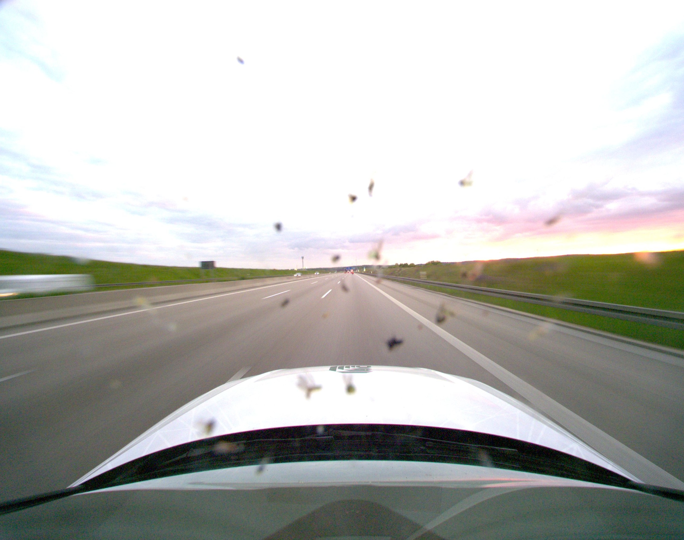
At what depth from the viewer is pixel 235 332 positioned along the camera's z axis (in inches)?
257

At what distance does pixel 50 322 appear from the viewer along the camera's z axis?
8.43 meters

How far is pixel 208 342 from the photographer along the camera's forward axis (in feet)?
18.5

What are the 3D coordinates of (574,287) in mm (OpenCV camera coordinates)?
(8753, 703, 9823)

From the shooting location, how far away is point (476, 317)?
787cm

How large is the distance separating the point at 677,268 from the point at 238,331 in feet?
41.3

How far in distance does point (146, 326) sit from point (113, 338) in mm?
1324

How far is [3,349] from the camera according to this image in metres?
5.38

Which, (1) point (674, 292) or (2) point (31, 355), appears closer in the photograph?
(2) point (31, 355)

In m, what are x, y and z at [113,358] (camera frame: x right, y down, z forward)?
(-4.31, 1.64, 4.73)

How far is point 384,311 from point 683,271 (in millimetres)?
8647

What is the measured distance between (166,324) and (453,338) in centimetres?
815

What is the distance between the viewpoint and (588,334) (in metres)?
5.76

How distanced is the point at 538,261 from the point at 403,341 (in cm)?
1241

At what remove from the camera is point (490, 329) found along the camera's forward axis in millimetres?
6310

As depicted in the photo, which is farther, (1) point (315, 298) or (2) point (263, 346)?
(1) point (315, 298)

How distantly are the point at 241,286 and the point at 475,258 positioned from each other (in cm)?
2050

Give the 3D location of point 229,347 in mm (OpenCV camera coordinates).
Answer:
(-2389, 1585, 5232)

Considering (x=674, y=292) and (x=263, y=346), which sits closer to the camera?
(x=263, y=346)

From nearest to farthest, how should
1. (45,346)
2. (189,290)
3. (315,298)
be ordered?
1. (45,346)
2. (315,298)
3. (189,290)

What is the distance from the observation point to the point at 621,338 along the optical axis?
5241 millimetres

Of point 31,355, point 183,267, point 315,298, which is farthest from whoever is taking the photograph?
point 183,267

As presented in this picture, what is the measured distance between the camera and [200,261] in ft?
186
